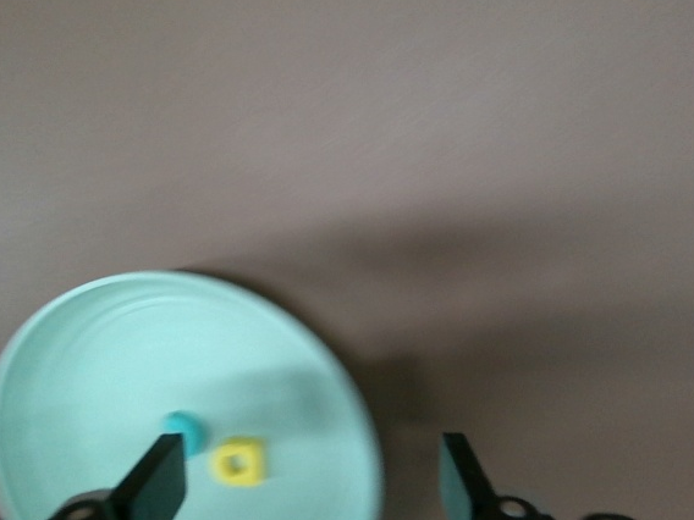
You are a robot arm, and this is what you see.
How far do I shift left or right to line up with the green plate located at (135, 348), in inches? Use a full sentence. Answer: The horizontal offset in the image from the tool tip to the green plate located at (135, 348) is 3.7in left.
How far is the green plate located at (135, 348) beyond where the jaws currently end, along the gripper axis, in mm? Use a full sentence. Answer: Looking down the gripper's axis, the fingertips are behind the green plate located at (135, 348) by 72mm.
